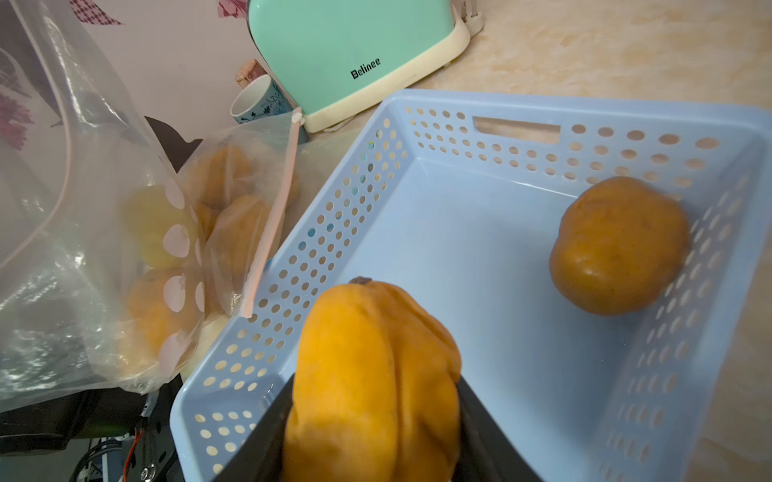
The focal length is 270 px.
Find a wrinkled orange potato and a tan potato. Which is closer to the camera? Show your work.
Wrinkled orange potato: at (376, 374), depth ~ 6.7 cm
Tan potato: at (617, 246), depth ~ 15.7 cm
Compare the depths: 6.7 < 15.7
Closer to the camera: wrinkled orange potato
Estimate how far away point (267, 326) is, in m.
0.256
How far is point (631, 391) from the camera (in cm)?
15.2
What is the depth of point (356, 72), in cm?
37.8
